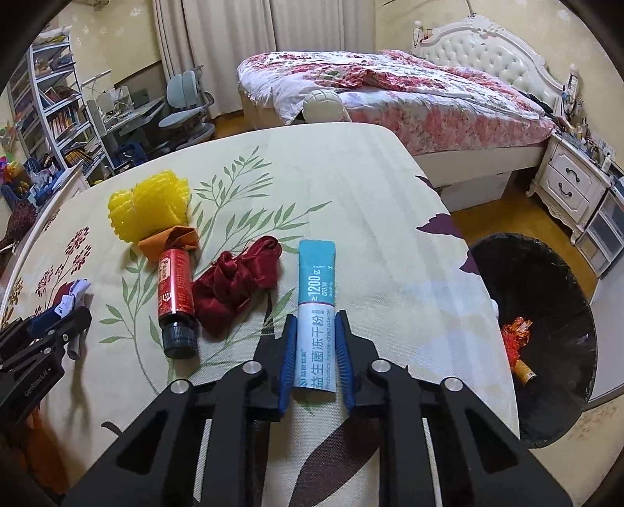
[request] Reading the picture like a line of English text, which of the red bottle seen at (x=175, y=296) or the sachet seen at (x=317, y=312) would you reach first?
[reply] the red bottle
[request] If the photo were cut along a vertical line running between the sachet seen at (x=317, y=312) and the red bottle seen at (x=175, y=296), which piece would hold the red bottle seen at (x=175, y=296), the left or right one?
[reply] left
